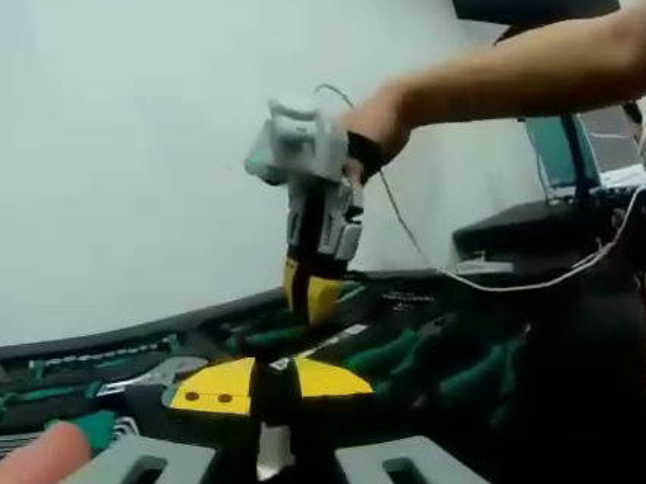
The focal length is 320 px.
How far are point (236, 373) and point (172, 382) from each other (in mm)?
154

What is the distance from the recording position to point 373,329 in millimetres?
288

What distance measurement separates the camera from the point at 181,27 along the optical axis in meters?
0.605

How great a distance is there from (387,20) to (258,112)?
0.839 meters

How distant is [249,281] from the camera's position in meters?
0.703

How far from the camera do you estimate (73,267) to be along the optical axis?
1.542 ft

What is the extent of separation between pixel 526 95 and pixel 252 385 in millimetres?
318

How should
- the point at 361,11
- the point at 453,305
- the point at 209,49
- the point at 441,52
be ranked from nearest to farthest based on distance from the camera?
the point at 453,305, the point at 209,49, the point at 361,11, the point at 441,52

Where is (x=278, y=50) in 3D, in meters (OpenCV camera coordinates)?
(-0.113, -0.535, 0.770)

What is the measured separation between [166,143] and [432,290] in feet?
1.905

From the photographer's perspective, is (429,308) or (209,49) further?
(209,49)

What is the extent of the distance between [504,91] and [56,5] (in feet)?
3.026

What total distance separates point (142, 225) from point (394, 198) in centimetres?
78.6

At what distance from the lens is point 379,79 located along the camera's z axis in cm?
101.1

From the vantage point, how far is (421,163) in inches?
45.74

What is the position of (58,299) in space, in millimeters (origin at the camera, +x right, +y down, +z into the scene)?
(-496, 123, 444)

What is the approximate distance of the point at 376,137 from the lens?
0.934 ft

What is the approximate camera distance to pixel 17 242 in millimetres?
391

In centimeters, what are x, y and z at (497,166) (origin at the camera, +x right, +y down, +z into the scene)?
(102.3, -41.0, 161.4)

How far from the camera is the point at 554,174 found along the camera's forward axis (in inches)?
33.07

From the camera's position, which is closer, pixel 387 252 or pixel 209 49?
pixel 209 49

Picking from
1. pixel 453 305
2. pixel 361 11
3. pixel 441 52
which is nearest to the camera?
pixel 453 305

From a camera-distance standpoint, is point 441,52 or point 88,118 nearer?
point 88,118
